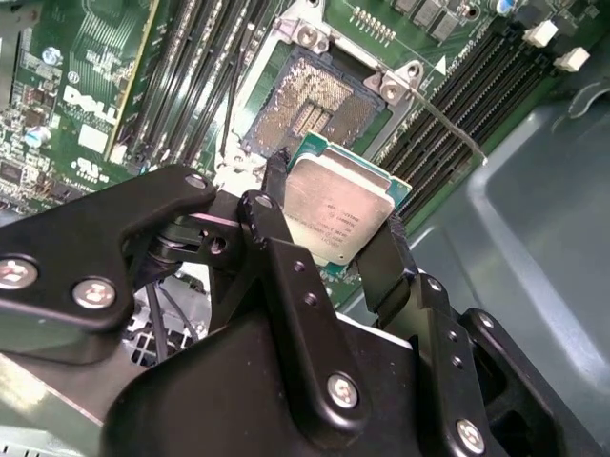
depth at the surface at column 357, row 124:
190 mm
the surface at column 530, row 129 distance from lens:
189 mm
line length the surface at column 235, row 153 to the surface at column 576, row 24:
167 mm
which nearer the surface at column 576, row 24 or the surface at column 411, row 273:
the surface at column 411, row 273
